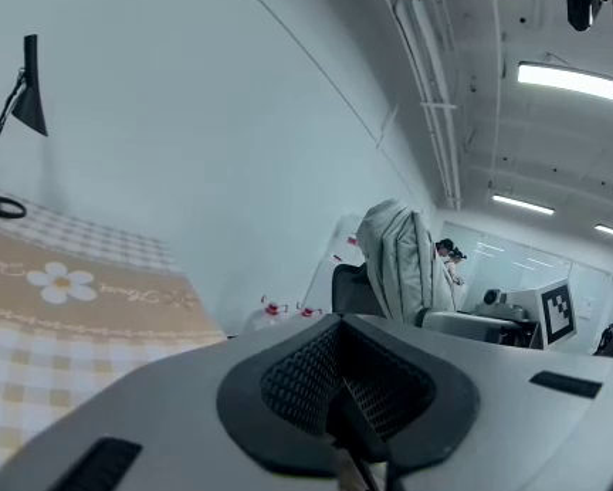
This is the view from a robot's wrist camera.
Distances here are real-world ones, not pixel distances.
[request] What is the distance between the spot at [205, 139] and the spot at [151, 227], measured point to point? Round it. Answer in a sentence.
[reply] The spot at [205, 139] and the spot at [151, 227] sit about 51 centimetres from each other.
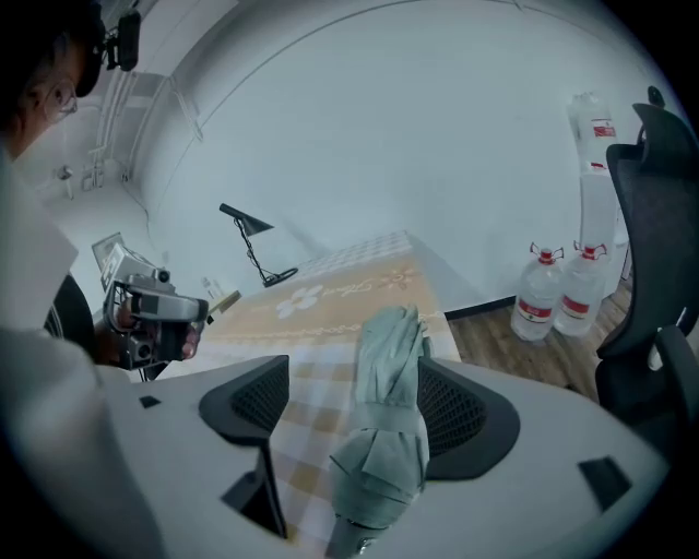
[request] What is the distance between the spot at [354, 268] and the spot at [429, 171], measured point to point? Round it. Answer in a sentence.
[reply] The spot at [354, 268] and the spot at [429, 171] sit about 64 centimetres from each other.
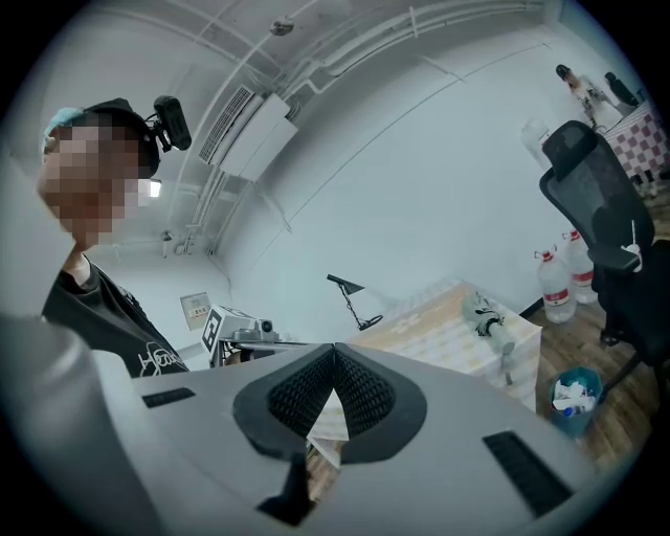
[request] What is the distance between the spot at [203, 360] and the spot at [319, 207], measured point to point? Round it. Answer in a sentence.
[reply] The spot at [203, 360] and the spot at [319, 207] sit about 265 centimetres from each other.
